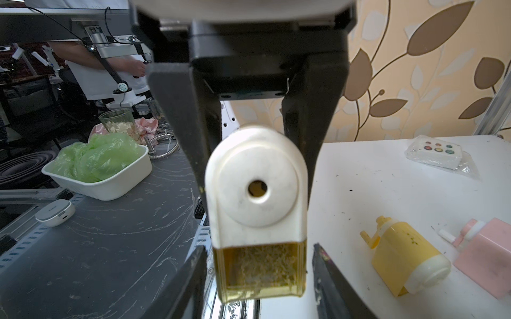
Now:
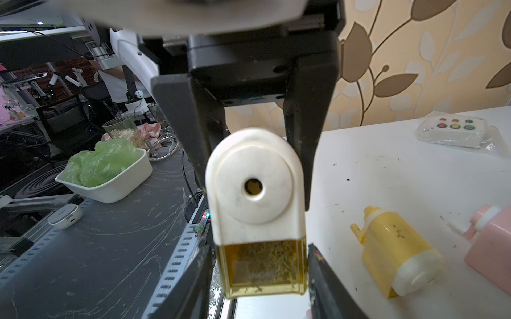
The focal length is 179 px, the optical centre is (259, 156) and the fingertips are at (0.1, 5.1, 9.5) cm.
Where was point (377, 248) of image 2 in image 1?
[392, 253]
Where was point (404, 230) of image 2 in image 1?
[417, 238]
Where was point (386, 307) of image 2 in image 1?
[394, 305]
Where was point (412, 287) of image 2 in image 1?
[424, 286]
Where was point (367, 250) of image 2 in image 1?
[379, 255]
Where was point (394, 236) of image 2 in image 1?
[408, 243]
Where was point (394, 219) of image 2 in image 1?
[407, 228]
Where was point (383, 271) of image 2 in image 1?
[395, 273]
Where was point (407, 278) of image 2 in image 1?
[420, 278]
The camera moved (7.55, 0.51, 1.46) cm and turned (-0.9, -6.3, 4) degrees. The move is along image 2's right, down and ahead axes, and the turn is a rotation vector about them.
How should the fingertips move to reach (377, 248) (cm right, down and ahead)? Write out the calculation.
In image 1: (392, 253)
Lens distortion: small
Without the rotation = (392, 253) rotated by (0.9, 6.3, -4) degrees = (431, 248)
Parallax in x = 431 - 377 = 54 px
Pixels from centre = 431 - 259 = 172 px
Depth = (focal length × move right - pixels from centre × move ahead) / parallax = (179 × 7.55 - 172 × 1.46) / 54 = (1351.45 - 251.12) / 54 = 1100.33 / 54 = 20.4 cm
Right of the camera ≈ 13.4 cm
Down from the camera ≈ 9.8 cm
From the fingertips = (right, down, depth) - fingertips = (13.4, 9.8, 20.4) - (0.1, 5.1, 9.5) = (13.3, 4.7, 10.9) cm
Is that point where the fingertips would close? no
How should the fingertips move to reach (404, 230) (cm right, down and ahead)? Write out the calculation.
In image 1: (417, 238)
Lens distortion: small
Without the rotation = (417, 238) rotated by (0.9, 6.3, -4) degrees = (461, 231)
Parallax in x = 461 - 404 = 57 px
Pixels from centre = 461 - 259 = 202 px
Depth = (focal length × move right - pixels from centre × move ahead) / parallax = (179 × 7.55 - 202 × 1.46) / 57 = (1351.45 - 294.92) / 57 = 1056.53 / 57 = 18.5 cm
Right of the camera ≈ 14.9 cm
Down from the camera ≈ 7.2 cm
From the fingertips = (right, down, depth) - fingertips = (14.9, 7.2, 18.5) - (0.1, 5.1, 9.5) = (14.8, 2.1, 9.0) cm
Is that point where the fingertips would close? no
